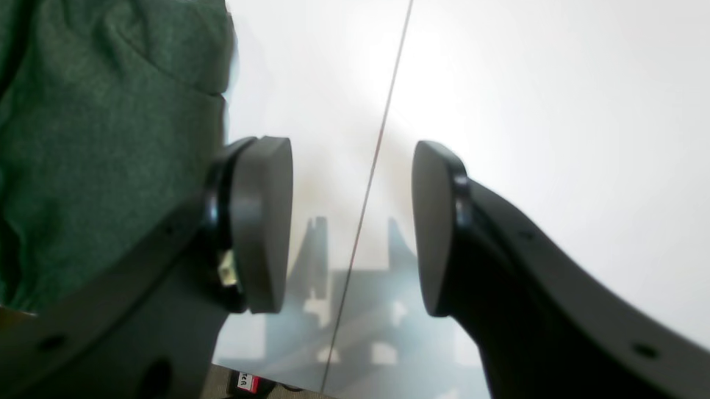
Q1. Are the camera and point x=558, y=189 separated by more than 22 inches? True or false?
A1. False.

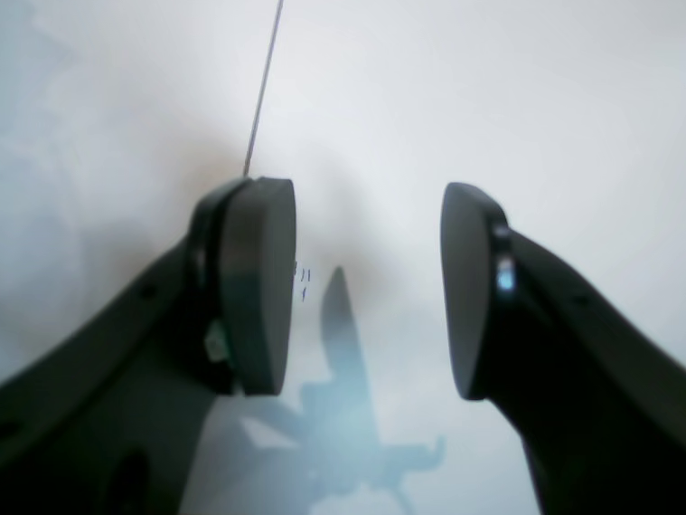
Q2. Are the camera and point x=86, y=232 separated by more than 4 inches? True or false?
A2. True.

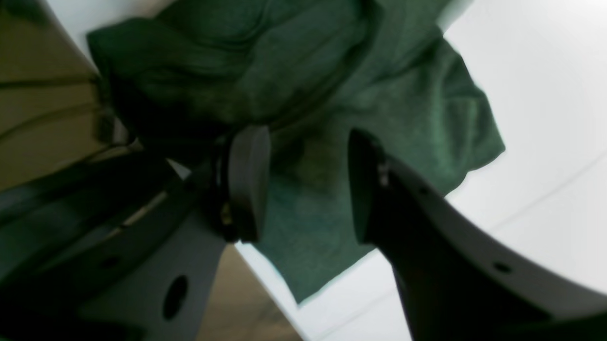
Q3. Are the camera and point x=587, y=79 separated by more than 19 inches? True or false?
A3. False.

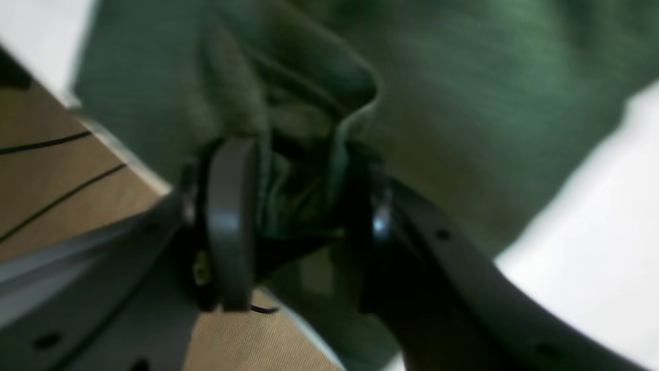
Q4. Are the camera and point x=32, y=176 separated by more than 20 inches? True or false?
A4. True.

